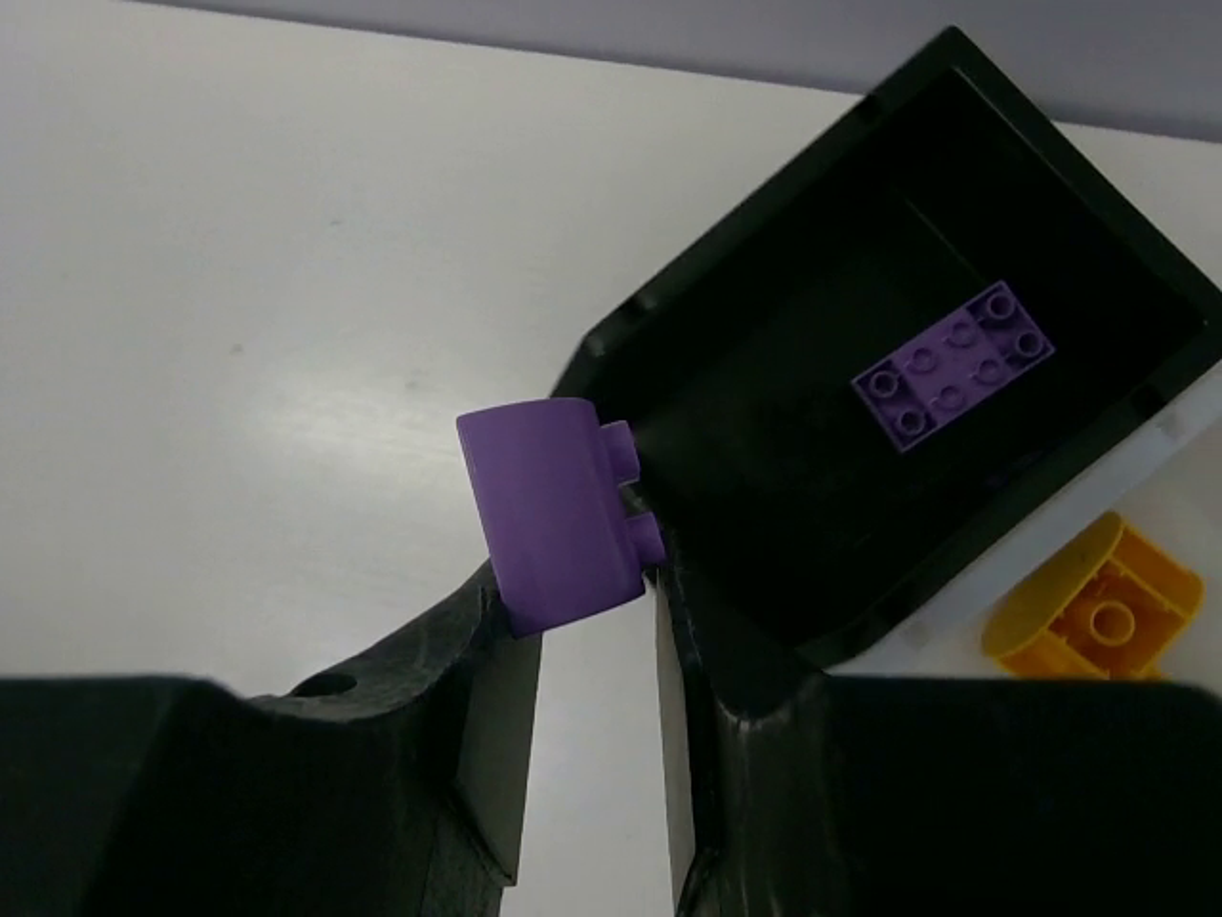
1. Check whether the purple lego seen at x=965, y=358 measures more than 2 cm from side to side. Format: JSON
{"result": true}
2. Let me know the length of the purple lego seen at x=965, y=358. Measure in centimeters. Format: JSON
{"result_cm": 6.3}
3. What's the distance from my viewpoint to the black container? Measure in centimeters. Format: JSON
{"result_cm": 26.4}
